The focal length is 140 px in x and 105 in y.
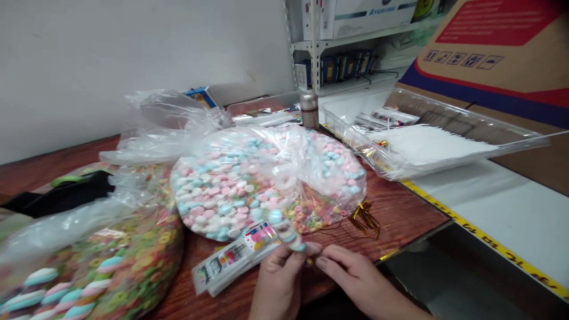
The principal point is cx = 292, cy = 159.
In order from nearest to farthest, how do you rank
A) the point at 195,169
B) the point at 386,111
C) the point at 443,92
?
the point at 195,169
the point at 443,92
the point at 386,111

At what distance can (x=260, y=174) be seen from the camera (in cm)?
41.6

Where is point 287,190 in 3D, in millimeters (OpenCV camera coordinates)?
(-14, 106, 357)

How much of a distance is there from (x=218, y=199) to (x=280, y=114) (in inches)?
20.10

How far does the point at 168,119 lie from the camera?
21.01 inches

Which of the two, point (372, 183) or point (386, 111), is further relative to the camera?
point (386, 111)

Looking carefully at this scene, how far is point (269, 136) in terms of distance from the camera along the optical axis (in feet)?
1.465

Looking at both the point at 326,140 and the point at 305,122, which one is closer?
the point at 326,140

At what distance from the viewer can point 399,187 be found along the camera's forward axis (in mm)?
369

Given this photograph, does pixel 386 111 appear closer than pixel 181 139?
No

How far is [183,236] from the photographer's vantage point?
1.076ft

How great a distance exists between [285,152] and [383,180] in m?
0.290

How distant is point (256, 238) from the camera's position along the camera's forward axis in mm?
289

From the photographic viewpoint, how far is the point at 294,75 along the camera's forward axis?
3.159 feet

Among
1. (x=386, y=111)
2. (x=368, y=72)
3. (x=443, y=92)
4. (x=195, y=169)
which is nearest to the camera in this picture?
(x=195, y=169)

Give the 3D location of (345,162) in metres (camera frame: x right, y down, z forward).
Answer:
(0.149, 0.010, 0.403)

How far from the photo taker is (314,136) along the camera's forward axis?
475 millimetres

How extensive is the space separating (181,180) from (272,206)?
243 mm

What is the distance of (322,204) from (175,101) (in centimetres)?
62.2

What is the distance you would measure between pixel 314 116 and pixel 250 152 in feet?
0.961

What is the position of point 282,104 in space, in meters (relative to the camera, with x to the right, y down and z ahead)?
(-0.070, -0.450, 0.865)

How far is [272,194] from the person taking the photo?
384 millimetres

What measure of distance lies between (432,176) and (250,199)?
1.624 ft
